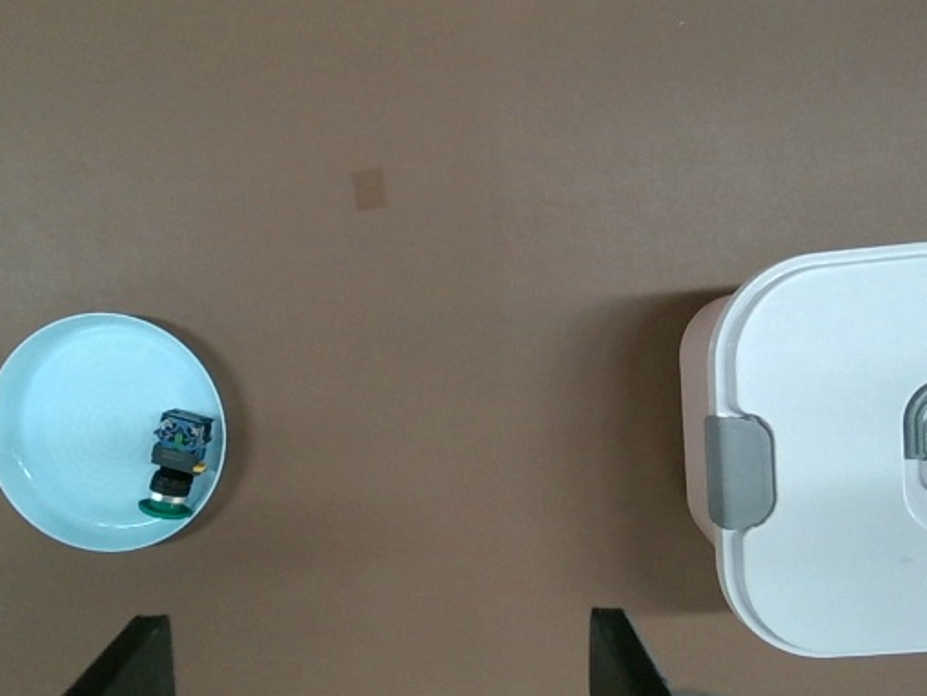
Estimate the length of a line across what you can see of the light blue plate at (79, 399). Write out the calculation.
Physical span ≈ 18.3 cm
Edges: (105, 314), (105, 551)
Span in the image = 551 − 314 = 237 px
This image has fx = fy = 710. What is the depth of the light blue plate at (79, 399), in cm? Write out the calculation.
Depth = focal length × physical span / span in the image = 710 × 18.3 / 237 = 54.8 cm
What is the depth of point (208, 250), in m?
0.541
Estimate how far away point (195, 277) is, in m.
0.543
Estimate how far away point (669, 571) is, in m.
0.557
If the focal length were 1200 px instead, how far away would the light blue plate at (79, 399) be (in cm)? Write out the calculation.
Depth = focal length × physical span / span in the image = 1200 × 18.3 / 237 = 92.7 cm
